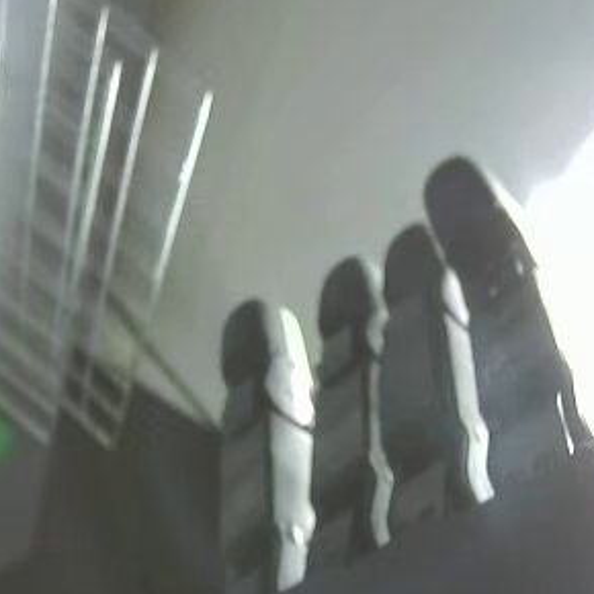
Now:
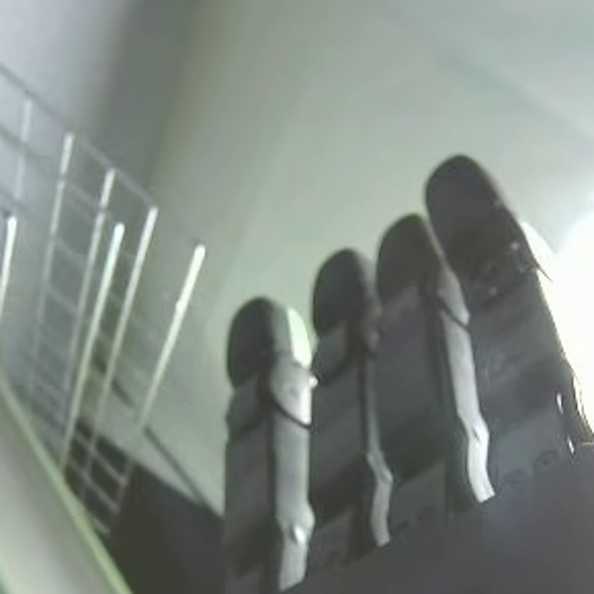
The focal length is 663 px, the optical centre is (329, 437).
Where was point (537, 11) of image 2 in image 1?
out of view
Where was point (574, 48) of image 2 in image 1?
out of view
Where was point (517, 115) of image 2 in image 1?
out of view
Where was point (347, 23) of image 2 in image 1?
out of view
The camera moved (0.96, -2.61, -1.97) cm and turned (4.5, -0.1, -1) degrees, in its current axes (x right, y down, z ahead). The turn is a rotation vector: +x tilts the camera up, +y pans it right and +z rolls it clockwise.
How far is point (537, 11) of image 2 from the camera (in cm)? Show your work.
Match in image 1: out of view, so can't triangulate
Depth by eye ≈ 34.3 cm
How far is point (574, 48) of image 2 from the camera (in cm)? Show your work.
Match in image 1: out of view, so can't triangulate
Depth by eye ≈ 34.5 cm
